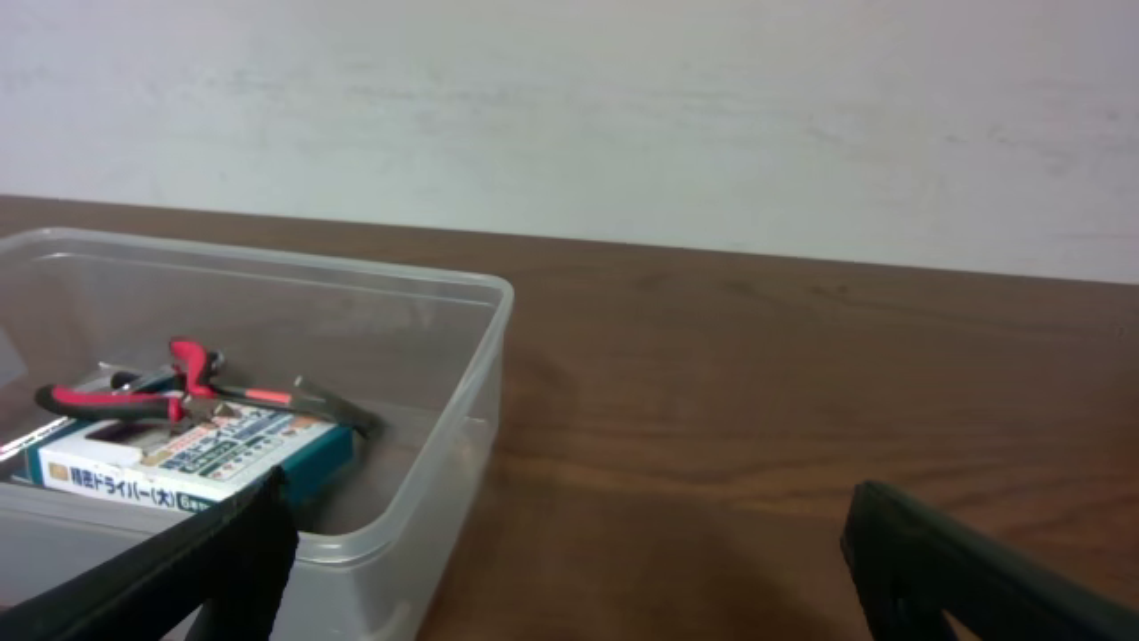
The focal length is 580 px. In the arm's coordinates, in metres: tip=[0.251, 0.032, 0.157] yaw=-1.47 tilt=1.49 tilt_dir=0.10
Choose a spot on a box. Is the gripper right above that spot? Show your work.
Box: at (178, 458)
Where the gripper would land: below the image
Gap right in the image ≈ -0.185 m
Gap up in the image ≈ 0.139 m
Image right, in the arm's axes = (cos(yaw), sin(yaw)) = (cos(-1.47), sin(-1.47)) = (0.101, -0.995)
Image up, in the arm's axes = (-sin(yaw), cos(yaw)) = (0.995, 0.101)
Move = gap right × image right + gap up × image up = -0.185 × (0.101, -0.995) + 0.139 × (0.995, 0.101) = (0.120, 0.198) m
Goal = tip + move = (0.251, 0.032) + (0.120, 0.198) = (0.371, 0.230) m
Distance to move = √(0.120² + 0.198²) = 0.232 m
Lined up (within 0.02 m)? 0.232 ≥ 0.02, so no
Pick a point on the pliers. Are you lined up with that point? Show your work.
Pliers: at (194, 365)
Where the gripper would land: below the image
Gap right in the image ≈ -0.221 m
Gap up in the image ≈ 0.216 m
Image right, in the arm's axes = (cos(yaw), sin(yaw)) = (cos(-1.47), sin(-1.47)) = (0.101, -0.995)
Image up, in the arm's axes = (-sin(yaw), cos(yaw)) = (0.995, 0.101)
Move = gap right × image right + gap up × image up = -0.221 × (0.101, -0.995) + 0.216 × (0.995, 0.101) = (0.193, 0.242) m
Goal = tip + move = (0.251, 0.032) + (0.193, 0.242) = (0.444, 0.274) m
Distance to move = √(0.193² + 0.242²) = 0.310 m
Lined up (within 0.02 m)? 0.310 ≥ 0.02, so no
